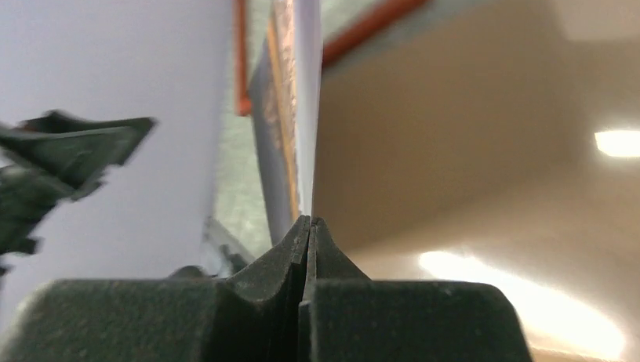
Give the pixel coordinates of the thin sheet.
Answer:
[308,89]

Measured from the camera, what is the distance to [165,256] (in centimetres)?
79.2

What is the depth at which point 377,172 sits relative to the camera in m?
0.383

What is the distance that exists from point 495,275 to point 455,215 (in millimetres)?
58

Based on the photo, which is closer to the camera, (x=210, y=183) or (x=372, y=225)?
(x=372, y=225)

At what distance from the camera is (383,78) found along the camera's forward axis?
37.9 cm

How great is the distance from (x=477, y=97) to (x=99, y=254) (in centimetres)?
76.5

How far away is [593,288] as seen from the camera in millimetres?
216

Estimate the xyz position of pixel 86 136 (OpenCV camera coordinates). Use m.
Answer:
(-0.229, -0.043, 0.334)

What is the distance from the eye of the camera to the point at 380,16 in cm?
36.5

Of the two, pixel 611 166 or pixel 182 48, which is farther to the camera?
pixel 182 48

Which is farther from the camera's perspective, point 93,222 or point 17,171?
point 93,222

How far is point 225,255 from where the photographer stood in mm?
735

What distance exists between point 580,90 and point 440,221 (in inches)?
5.78

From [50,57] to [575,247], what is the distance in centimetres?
79.3

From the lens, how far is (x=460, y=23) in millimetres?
305

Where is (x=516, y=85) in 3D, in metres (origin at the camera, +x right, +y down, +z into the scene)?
(0.153, -0.074, 0.260)

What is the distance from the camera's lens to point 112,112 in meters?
0.669
